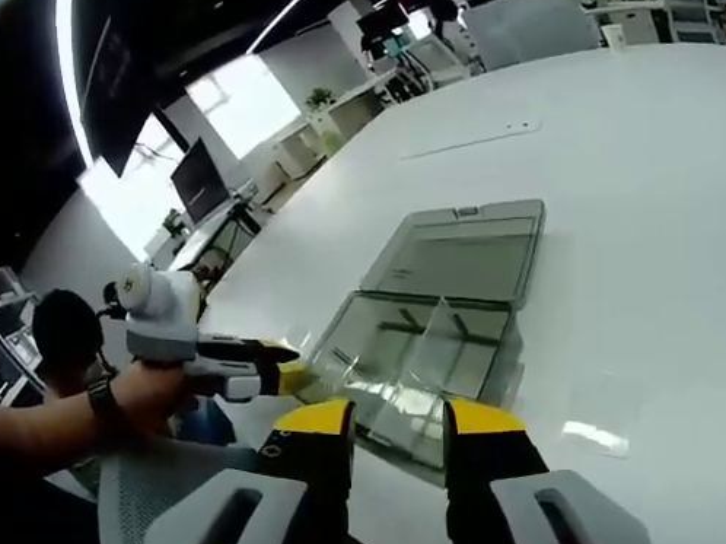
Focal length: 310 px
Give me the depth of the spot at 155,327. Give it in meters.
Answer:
About 0.199 m from the camera.
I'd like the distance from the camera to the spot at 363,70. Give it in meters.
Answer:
Roughly 5.406 m from the viewpoint.
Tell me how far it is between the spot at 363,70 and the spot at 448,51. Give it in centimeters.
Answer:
Just about 455.5 cm.
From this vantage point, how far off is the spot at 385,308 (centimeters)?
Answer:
Somewhere near 29.1 cm.
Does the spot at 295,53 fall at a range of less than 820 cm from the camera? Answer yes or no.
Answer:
yes
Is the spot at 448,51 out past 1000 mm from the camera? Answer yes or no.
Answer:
yes
